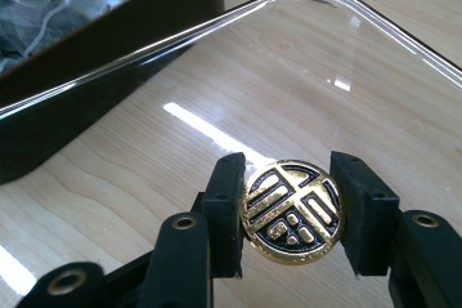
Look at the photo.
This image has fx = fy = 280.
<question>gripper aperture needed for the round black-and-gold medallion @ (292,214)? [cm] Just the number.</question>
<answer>2.8</answer>
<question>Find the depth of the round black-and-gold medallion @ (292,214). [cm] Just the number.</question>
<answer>7.5</answer>
